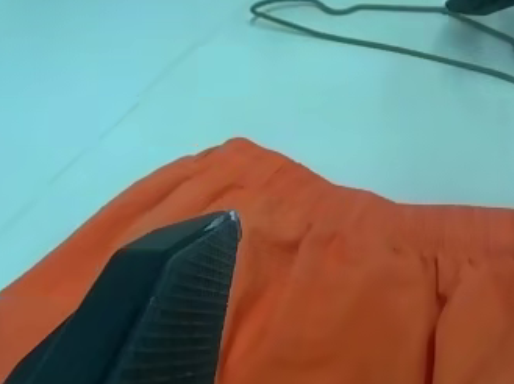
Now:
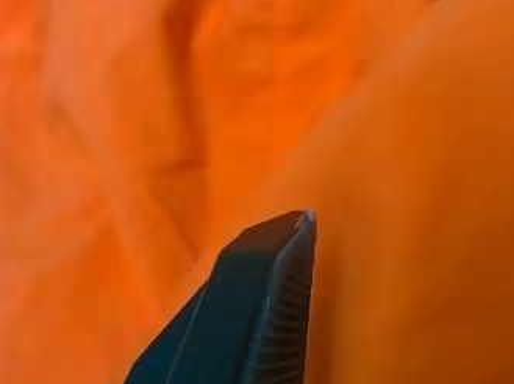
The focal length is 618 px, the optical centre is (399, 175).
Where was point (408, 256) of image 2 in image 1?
out of view
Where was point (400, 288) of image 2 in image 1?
out of view
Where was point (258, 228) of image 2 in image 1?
on the gripper
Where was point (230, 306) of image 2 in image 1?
on the gripper
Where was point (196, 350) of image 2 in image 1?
on the gripper
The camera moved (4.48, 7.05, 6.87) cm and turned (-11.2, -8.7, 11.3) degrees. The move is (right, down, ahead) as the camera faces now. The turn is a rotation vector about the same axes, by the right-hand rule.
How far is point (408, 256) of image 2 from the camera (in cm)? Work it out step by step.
Same point in image 1: out of view, so can't triangulate
Depth by eye ≈ 10.3 cm
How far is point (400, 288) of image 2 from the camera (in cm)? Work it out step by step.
Same point in image 1: out of view, so can't triangulate
Depth by eye ≈ 10.1 cm
